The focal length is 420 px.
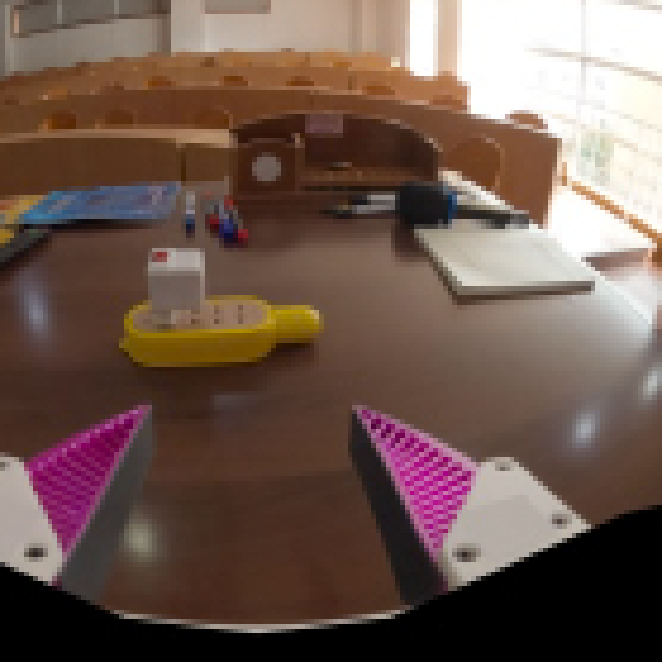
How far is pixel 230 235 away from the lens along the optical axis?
573 mm

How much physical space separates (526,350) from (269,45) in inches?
284.16

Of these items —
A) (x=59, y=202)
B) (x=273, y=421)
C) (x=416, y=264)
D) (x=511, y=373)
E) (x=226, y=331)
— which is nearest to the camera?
(x=273, y=421)

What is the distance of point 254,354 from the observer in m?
0.375

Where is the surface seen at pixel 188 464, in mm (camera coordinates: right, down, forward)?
(-98, 100, 280)

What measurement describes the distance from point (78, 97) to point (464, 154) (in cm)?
326.3

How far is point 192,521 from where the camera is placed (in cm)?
24.4

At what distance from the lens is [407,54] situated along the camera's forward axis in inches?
213.54

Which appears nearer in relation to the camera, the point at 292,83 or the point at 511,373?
the point at 511,373

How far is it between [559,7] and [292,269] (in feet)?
18.151

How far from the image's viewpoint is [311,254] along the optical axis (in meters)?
0.559

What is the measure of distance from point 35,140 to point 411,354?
260.5 cm

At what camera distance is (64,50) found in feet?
15.543

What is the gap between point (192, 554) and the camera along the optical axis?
0.224m

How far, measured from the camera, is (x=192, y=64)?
429.1 cm

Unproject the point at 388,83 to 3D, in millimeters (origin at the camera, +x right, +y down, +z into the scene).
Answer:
(632, -2290, 3436)

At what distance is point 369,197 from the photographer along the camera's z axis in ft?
2.385

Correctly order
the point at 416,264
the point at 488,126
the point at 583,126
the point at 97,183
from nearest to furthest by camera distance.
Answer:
the point at 416,264 < the point at 97,183 < the point at 488,126 < the point at 583,126

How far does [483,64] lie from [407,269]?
5895mm

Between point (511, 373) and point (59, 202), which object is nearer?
point (511, 373)

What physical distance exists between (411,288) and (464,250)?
0.142 meters

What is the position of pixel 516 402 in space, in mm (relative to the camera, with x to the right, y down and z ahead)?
(174, 72, 356)

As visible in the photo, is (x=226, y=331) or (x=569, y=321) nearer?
(x=226, y=331)
